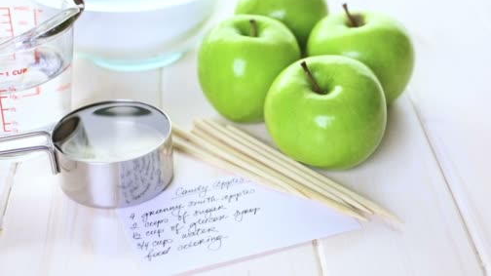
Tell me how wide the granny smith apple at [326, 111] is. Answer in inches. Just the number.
3.1
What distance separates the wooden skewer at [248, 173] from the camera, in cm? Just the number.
74.6
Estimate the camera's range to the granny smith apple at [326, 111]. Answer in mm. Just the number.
722
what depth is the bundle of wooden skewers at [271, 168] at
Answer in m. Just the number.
0.750
